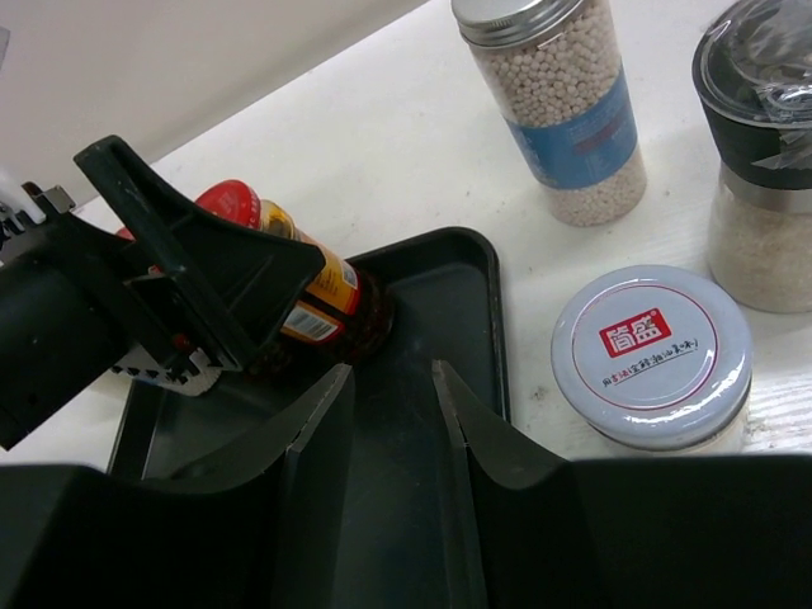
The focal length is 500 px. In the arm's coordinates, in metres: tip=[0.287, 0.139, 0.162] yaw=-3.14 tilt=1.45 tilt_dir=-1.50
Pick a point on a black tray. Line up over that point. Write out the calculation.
Black tray: pixel (440, 273)
Where the gripper would land: (546, 473)
Offset right in the picture ≈ -0.050 m
Offset up in the picture ≈ 0.139 m
Picture right, in the arm's axes = (cos(yaw), sin(yaw)) = (cos(-3.14), sin(-3.14)) = (-1.000, -0.002)
Picture up, in the arm's axes = (-sin(yaw), cos(yaw)) = (0.002, -1.000)
Move = offset right × picture right + offset up × picture up = -0.050 × (-1.000, -0.002) + 0.139 × (0.002, -1.000) = (0.050, -0.139) m
Target = tip + move = (0.287, 0.139) + (0.050, -0.139) = (0.337, 0.000) m
Distance to move = √(0.050² + (-0.139)²) = 0.148 m
Lined up before the move (within 0.02 m)? 0.148 ≥ 0.02, so no
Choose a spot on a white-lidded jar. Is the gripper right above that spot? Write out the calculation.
White-lidded jar: pixel (652, 343)
Where the gripper would land: (546, 473)
Offset right in the picture ≈ 0.069 m
Offset up in the picture ≈ 0.013 m
Picture right, in the arm's axes = (cos(yaw), sin(yaw)) = (cos(-3.14), sin(-3.14)) = (-1.000, -0.002)
Picture up, in the arm's axes = (-sin(yaw), cos(yaw)) = (0.002, -1.000)
Move = offset right × picture right + offset up × picture up = 0.069 × (-1.000, -0.002) + 0.013 × (0.002, -1.000) = (-0.069, -0.013) m
Target = tip + move = (0.287, 0.139) + (-0.069, -0.013) = (0.218, 0.126) m
Distance to move = √((-0.069)² + (-0.013)²) = 0.070 m
Lined up (within 0.02 m)? 0.070 ≥ 0.02, so no
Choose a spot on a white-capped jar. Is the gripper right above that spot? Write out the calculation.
White-capped jar: pixel (546, 53)
Where the gripper would land: (546, 473)
Offset right in the picture ≈ 0.064 m
Offset up in the picture ≈ 0.130 m
Picture right, in the arm's axes = (cos(yaw), sin(yaw)) = (cos(-3.14), sin(-3.14)) = (-1.000, -0.002)
Picture up, in the arm's axes = (-sin(yaw), cos(yaw)) = (0.002, -1.000)
Move = offset right × picture right + offset up × picture up = 0.064 × (-1.000, -0.002) + 0.130 × (0.002, -1.000) = (-0.064, -0.130) m
Target = tip + move = (0.287, 0.139) + (-0.064, -0.130) = (0.223, 0.009) m
Distance to move = √((-0.064)² + (-0.130)²) = 0.145 m
Lined up (within 0.02 m)? 0.145 ≥ 0.02, so no
